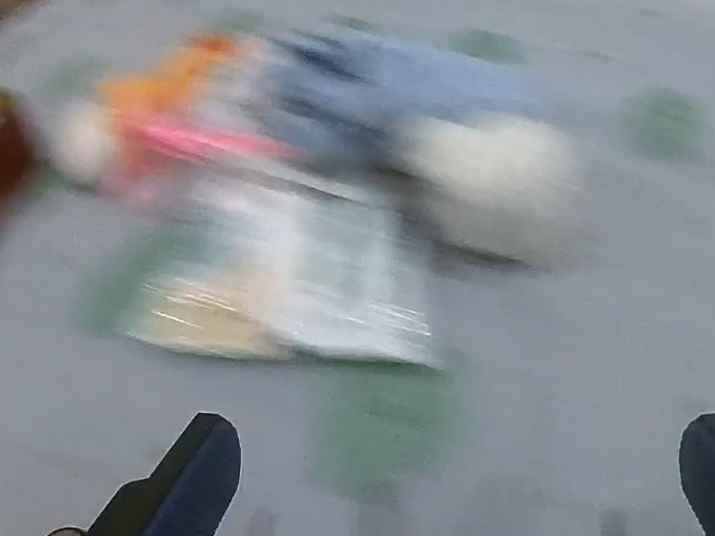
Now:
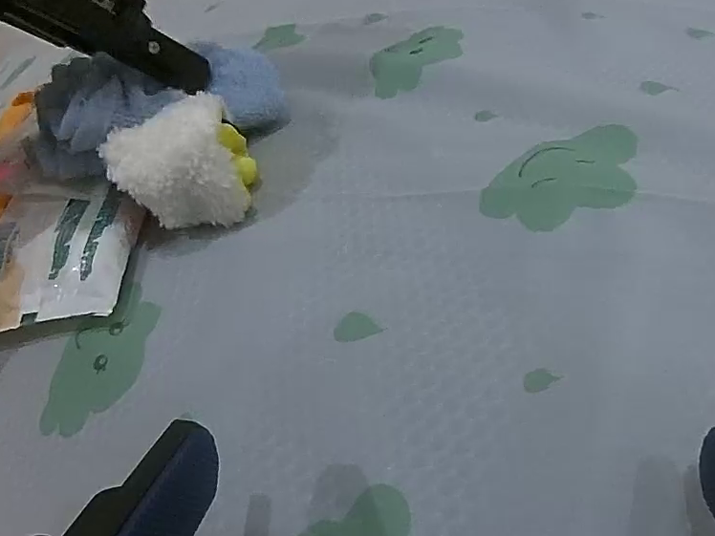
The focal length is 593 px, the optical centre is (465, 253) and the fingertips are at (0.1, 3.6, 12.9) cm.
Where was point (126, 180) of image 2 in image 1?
[460, 189]
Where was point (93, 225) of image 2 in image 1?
[377, 240]
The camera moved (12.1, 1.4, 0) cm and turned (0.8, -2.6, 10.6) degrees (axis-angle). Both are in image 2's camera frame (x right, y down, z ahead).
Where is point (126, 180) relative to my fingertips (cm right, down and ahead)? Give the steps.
In image 1: (460, 189)
Lens distortion: too large to triangulate
Depth ≈ 18.1 cm
Right of the camera ≈ -11.8 cm
Down from the camera ≈ -2.5 cm
Offset = (right, down, depth) - fingertips = (-11.8, -2.5, 18.1) - (0.1, 3.6, 12.9) = (-11.9, -6.1, 5.2) cm
If I closed now, would that point be between the fingertips? no
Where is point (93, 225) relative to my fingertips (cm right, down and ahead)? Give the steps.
In image 1: (377, 240)
Lens distortion: too large to triangulate
Depth ≈ 19.4 cm
Right of the camera ≈ -14.3 cm
Down from the camera ≈ -1.1 cm
Offset = (right, down, depth) - fingertips = (-14.3, -1.1, 19.4) - (0.1, 3.6, 12.9) = (-14.4, -4.7, 6.5) cm
If I closed now, would that point be between the fingertips? no
